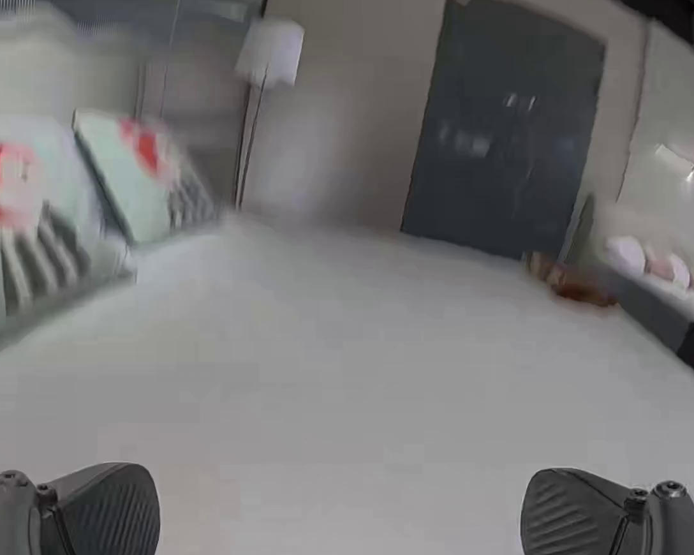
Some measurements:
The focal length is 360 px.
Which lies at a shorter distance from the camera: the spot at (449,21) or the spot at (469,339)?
spot at (469,339)
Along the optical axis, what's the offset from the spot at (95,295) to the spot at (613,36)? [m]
1.59
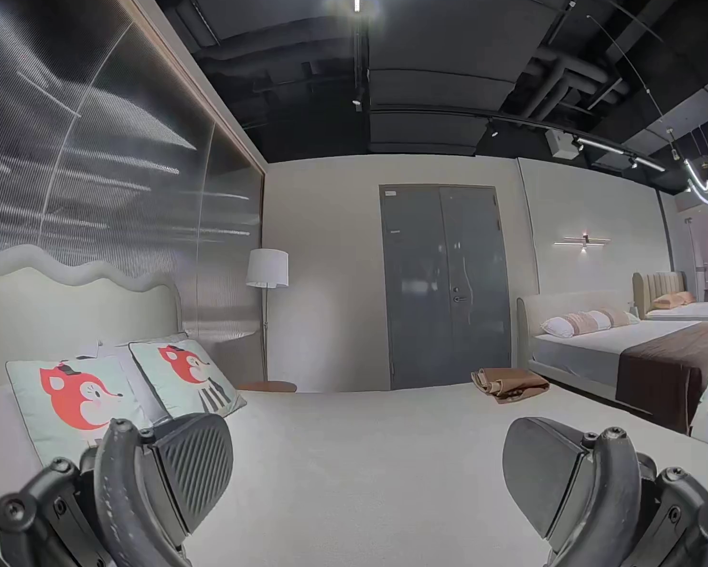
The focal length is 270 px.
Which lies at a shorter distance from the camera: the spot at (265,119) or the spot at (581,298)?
spot at (581,298)
